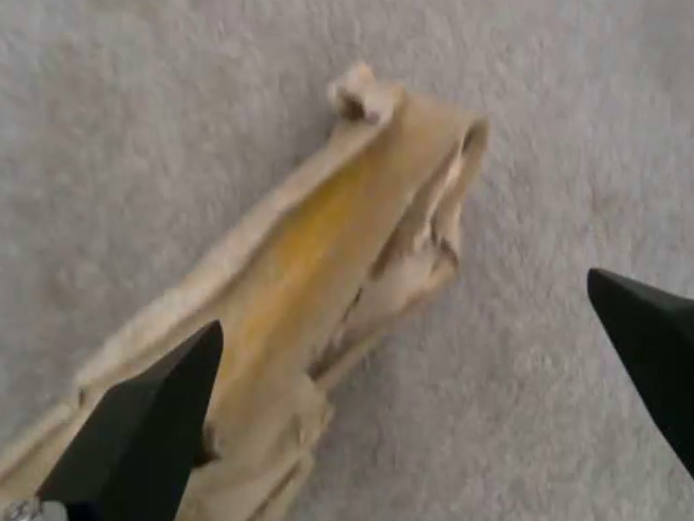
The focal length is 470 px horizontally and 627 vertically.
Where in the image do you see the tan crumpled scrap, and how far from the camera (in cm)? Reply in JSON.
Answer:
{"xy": [317, 273], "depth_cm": 15.1}

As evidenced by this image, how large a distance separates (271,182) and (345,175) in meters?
0.043

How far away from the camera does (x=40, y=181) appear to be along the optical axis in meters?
0.176

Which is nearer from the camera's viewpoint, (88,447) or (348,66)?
(88,447)

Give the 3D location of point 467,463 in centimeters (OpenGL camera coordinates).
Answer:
(4.7, -5.9, -18.2)

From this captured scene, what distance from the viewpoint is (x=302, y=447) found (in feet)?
0.472

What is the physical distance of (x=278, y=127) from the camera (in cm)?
19.4

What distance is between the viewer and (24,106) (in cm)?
17.9

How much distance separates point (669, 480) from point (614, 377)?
3.9cm

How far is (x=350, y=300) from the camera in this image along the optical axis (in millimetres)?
148

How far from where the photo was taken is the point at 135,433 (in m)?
0.087

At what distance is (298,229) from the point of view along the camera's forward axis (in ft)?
0.508

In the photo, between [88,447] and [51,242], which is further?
[51,242]

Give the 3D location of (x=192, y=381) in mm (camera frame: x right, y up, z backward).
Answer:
(-36, -21, -111)

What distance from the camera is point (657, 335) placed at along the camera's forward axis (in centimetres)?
9.7

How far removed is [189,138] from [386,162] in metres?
0.083

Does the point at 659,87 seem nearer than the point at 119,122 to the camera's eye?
No

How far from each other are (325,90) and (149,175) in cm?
7.5
